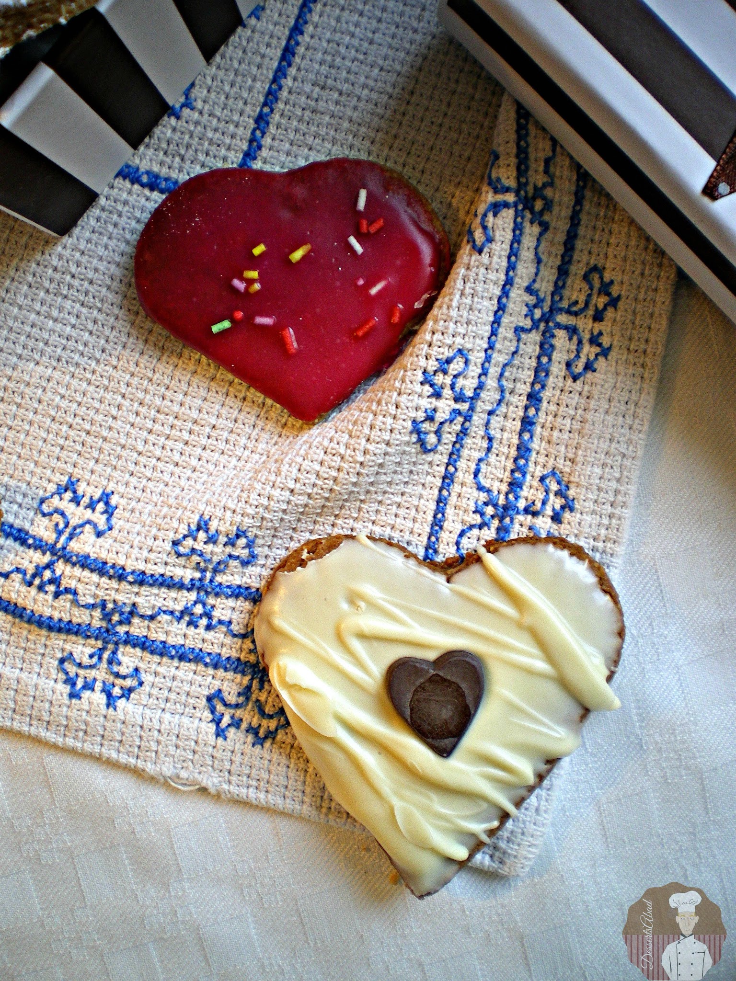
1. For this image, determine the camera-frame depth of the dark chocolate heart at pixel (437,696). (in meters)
0.222 meters.
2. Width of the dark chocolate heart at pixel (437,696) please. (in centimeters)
2.0 centimeters.
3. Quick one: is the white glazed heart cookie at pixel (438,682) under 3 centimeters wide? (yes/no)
No.
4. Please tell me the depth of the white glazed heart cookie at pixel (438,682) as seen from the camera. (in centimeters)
22.2 centimeters.
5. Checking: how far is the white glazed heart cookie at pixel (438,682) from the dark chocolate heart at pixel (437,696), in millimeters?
3 millimeters.
